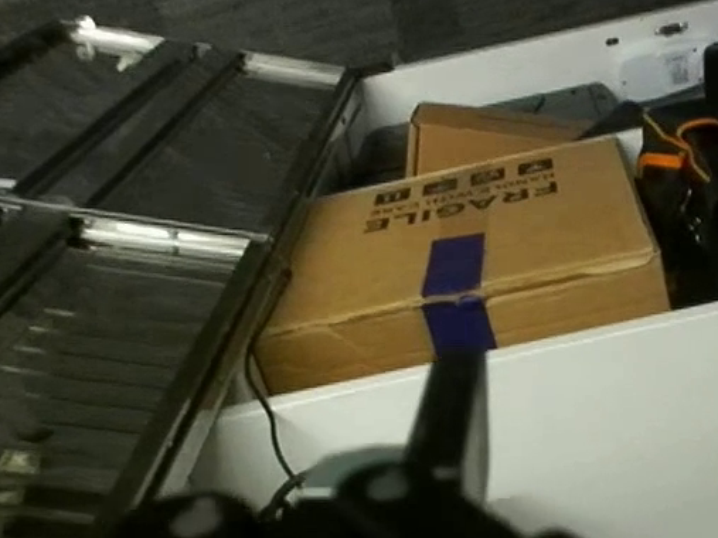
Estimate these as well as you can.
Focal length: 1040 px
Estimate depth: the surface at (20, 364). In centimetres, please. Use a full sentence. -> The range from the camera to the surface at (20, 364) is 81.2 cm.
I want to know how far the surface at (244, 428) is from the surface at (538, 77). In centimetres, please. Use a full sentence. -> The straight-line distance between the surface at (244, 428) and the surface at (538, 77) is 86.8 cm.
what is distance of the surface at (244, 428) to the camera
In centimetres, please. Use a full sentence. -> Measured from the camera, the surface at (244, 428) is 78.7 cm away.
